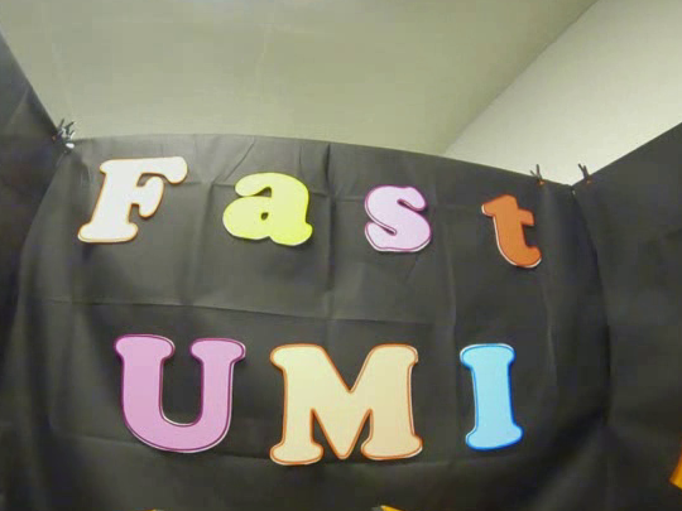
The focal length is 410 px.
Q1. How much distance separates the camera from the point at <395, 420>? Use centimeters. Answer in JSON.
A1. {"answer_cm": 76.2}

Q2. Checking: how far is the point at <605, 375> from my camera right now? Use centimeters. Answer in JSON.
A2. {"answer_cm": 79.1}

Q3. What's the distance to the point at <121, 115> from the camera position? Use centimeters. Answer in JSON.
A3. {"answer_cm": 212.6}

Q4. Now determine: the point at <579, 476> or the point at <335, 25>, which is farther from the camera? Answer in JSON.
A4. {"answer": "point at <335, 25>"}

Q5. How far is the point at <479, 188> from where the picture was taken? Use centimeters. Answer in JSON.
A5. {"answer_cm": 113.4}

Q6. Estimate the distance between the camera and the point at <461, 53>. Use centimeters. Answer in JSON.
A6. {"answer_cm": 183.2}

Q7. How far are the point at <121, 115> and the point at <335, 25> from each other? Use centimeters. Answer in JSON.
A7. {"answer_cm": 143.2}

